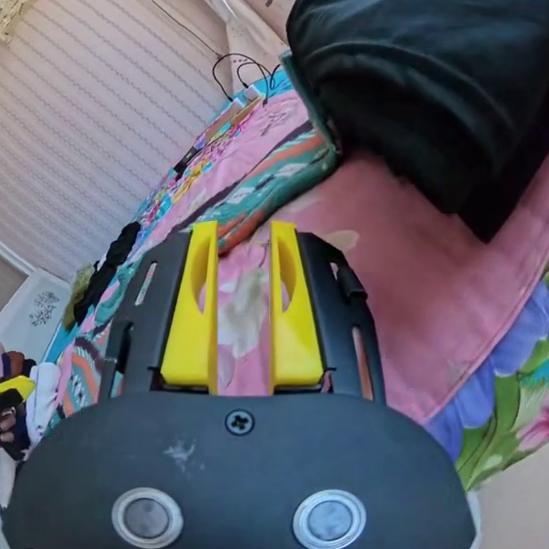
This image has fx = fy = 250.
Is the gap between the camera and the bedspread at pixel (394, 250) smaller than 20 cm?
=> yep
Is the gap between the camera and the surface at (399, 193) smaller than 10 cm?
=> nope
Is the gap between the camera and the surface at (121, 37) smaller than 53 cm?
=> nope
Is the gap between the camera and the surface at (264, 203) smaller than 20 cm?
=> nope
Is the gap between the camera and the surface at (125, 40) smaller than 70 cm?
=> nope
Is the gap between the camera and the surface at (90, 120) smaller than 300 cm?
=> yep
